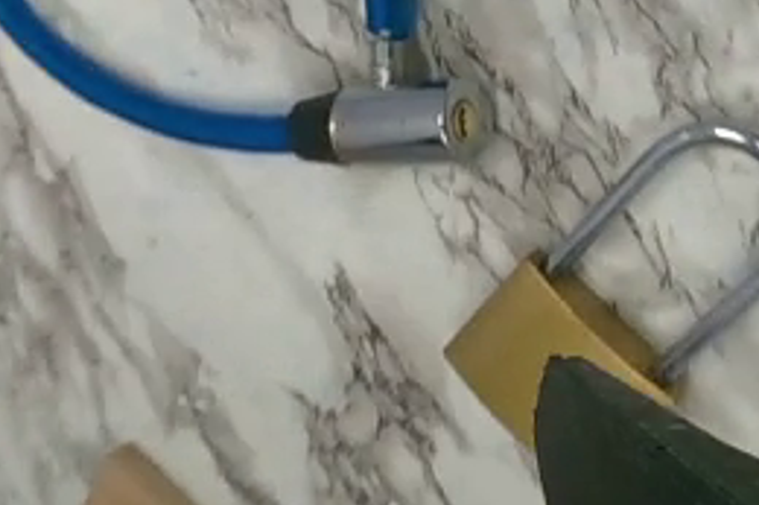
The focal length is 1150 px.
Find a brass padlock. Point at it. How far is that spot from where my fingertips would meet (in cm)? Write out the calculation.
Where the fingertips would meet: at (215, 388), depth ≈ 14.9 cm
Brass padlock: at (538, 316), depth ≈ 32.2 cm
Forward = object depth - fingertip depth = 32.2 - 14.9 = 17.3 cm
Right of the fingertips ≈ 8.3 cm
Down from the fingertips ≈ 0.2 cm
Straight-line distance = sqrt(forward^2 + right^2 + down^2) = sqrt(17.3^2 + 8.3^2 + 0.2^2) = 19.2 cm
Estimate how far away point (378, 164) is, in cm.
35.6
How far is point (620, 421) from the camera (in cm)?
11.7
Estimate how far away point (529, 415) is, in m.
0.33
